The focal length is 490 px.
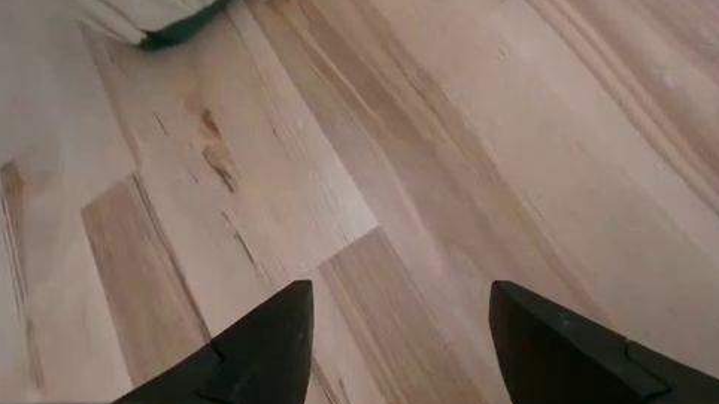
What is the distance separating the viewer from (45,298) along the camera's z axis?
9.69 inches

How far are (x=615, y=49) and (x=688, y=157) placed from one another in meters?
0.052

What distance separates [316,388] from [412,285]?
0.055 meters

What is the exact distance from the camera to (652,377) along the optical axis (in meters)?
0.061

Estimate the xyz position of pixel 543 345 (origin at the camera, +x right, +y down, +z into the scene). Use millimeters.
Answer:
(31, 24, 80)

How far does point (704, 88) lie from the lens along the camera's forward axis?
17.6 centimetres

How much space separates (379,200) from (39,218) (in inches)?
7.72

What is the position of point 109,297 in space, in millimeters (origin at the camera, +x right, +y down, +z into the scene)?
(-122, 47, 233)

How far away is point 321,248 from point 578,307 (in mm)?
102

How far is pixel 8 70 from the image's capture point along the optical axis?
31.7 cm

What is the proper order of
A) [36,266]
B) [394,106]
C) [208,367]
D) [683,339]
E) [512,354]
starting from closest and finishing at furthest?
1. [208,367]
2. [512,354]
3. [683,339]
4. [394,106]
5. [36,266]

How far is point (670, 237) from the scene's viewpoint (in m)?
0.165

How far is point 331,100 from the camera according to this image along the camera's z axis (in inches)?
8.97

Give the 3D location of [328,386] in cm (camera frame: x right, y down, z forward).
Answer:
(-1.2, 7.3, 18.6)

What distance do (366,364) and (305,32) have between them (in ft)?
0.539

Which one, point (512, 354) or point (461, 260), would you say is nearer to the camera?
point (512, 354)

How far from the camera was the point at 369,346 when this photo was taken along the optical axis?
0.611 ft

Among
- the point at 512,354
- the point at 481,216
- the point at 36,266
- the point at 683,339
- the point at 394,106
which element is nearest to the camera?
the point at 512,354

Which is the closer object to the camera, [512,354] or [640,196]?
[512,354]

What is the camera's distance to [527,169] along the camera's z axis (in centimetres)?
18.8

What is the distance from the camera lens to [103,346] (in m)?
0.226

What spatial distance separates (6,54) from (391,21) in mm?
267

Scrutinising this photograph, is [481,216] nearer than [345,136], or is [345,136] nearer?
[481,216]
